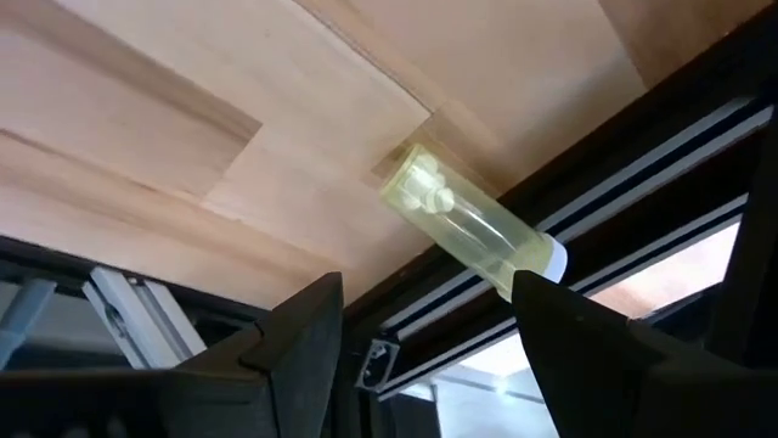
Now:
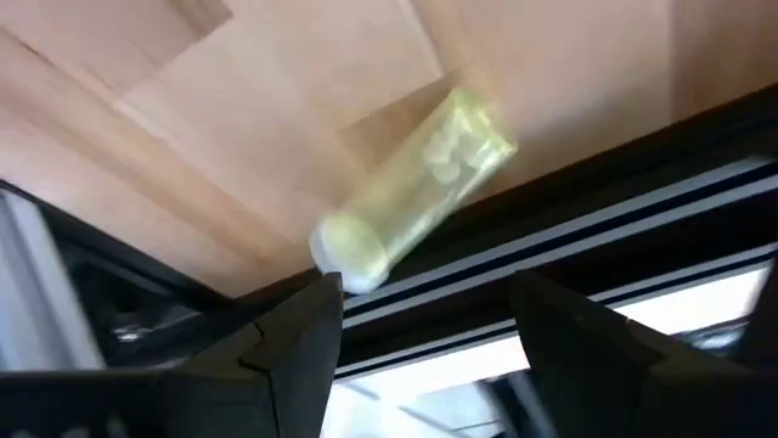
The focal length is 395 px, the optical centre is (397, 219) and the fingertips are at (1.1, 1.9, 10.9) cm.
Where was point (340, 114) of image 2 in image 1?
[359, 166]
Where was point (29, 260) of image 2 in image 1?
[166, 320]
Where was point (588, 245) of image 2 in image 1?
[601, 216]
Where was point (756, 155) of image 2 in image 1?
[733, 99]
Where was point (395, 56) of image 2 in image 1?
[387, 113]
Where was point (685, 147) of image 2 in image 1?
[667, 107]
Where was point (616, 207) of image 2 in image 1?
[621, 173]
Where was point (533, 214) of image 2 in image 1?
[546, 198]
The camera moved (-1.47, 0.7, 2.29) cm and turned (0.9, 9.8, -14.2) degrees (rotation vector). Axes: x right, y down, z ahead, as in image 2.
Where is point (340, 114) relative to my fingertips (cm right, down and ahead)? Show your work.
Same point in image 1: (359, 166)
Lens distortion: small
With the camera's turn undone = (359, 166) rotated by (-0.9, -9.8, 14.2) degrees = (304, 154)
Shift in y = 154 - 114 = 40 px
Pixels from centre = 154 - 219 = -65 px
Depth = (focal length * move down - pixels from centre * move ahead) / shift = (395 * 0.7 - (-65) * 2.29) / 40 = (276.5 - (-148.85)) / 40 = 425.35 / 40 = 10.6 cm
Right of the camera = (x - centre x) * depth / focal length = (340 - 397) * 10.6 / 395 = -1.5 cm
Down from the camera = (y - centre y) * depth / focal length = (114 - 219) * 10.6 / 395 = -2.8 cm
Offset = (right, down, depth) - fingertips = (-1.5, -2.8, 10.6) - (1.1, 1.9, 10.9) = (-2.6, -4.7, -0.3) cm
If I closed now, would that point be between the fingertips? no
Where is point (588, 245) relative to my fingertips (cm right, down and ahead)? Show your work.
Same point in image 1: (601, 216)
Lens distortion: small
With the camera's turn undone = (601, 216) rotated by (-0.9, -9.8, 14.2) degrees = (517, 261)
Shift in x = 517 - 588 = -71 px
Pixels from centre = 517 - 397 = 120 px
Depth = (focal length * move right - pixels from centre * move ahead) / shift = (395 * (-1.47) - 120 * 2.29) / (-71) = (-580.65 - 274.8) / (-71) = -855.45 / (-71) = 12.0 cm
Right of the camera = (x - centre x) * depth / focal length = (588 - 397) * 12.0 / 395 = 5.8 cm
Down from the camera = (y - centre y) * depth / focal length = (245 - 219) * 12.0 / 395 = 0.8 cm
Offset = (right, down, depth) - fingertips = (5.8, 0.8, 12.0) - (1.1, 1.9, 10.9) = (4.7, -1.1, 1.1) cm
If I closed now, would that point be between the fingertips? maybe
